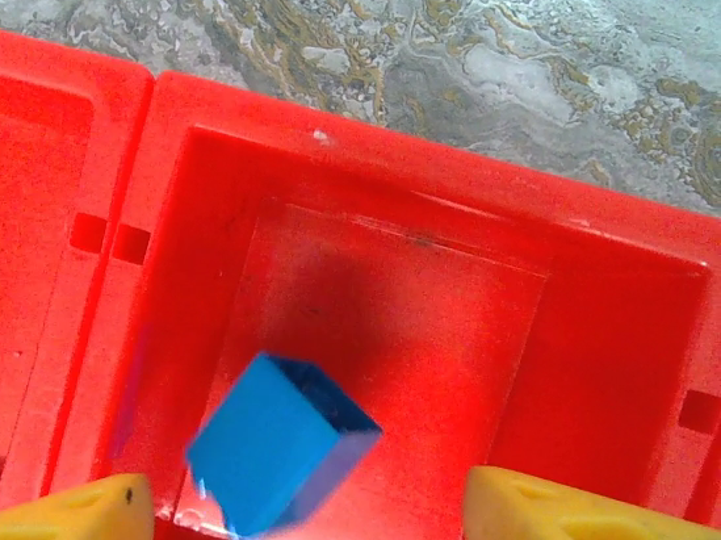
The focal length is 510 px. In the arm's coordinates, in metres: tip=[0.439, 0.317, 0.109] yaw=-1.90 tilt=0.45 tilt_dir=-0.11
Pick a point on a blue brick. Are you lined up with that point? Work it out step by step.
Blue brick: pixel (288, 435)
Going straight down, the gripper lands at: (320, 449)
Error right in the picture ~ -0.009 m
Error up in the picture ~ 0.002 m
Picture right, in the arm's axes = (cos(yaw), sin(yaw)) = (cos(-1.90), sin(-1.90)) = (-0.323, -0.946)
Picture up, in the arm's axes = (-sin(yaw), cos(yaw)) = (0.946, -0.323)
Move = error right * picture right + error up * picture up = -0.009 * (-0.323, -0.946) + 0.002 * (0.946, -0.323) = (0.005, 0.008) m
New position = tip + move = (0.439, 0.317) + (0.005, 0.008) = (0.444, 0.325) m
Distance to move = sqrt(0.005**2 + 0.008**2) = 0.009 m
Lined up (within 0.02 m)? 0.009 < 0.02, so yes
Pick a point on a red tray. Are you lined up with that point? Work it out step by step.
Red tray: pixel (9, 130)
Going straight down, the gripper lands at: (320, 449)
Error right in the picture ~ -0.113 m
Error up in the picture ~ 0.099 m
Picture right, in the arm's axes = (cos(yaw), sin(yaw)) = (cos(-1.90), sin(-1.90)) = (-0.323, -0.946)
Picture up, in the arm's axes = (-sin(yaw), cos(yaw)) = (0.946, -0.323)
Move = error right * picture right + error up * picture up = -0.113 * (-0.323, -0.946) + 0.099 * (0.946, -0.323) = (0.130, 0.075) m
New position = tip + move = (0.439, 0.317) + (0.130, 0.075) = (0.569, 0.392) m
Distance to move = sqrt(0.130**2 + 0.075**2) = 0.150 m
Lined up (within 0.02 m)? 0.150 >= 0.02, so no
